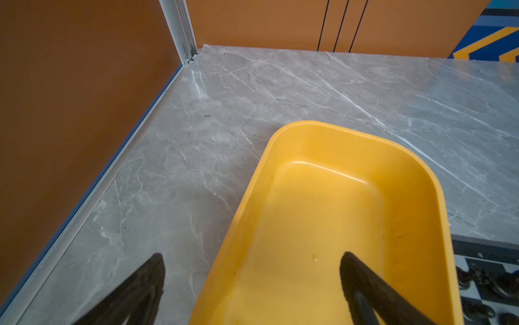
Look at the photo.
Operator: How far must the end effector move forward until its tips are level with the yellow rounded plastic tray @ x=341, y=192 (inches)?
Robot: 5.0 inches
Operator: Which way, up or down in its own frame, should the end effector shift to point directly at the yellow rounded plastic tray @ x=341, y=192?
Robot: Down
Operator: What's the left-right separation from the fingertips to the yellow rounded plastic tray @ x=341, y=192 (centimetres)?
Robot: Right 11.4 centimetres
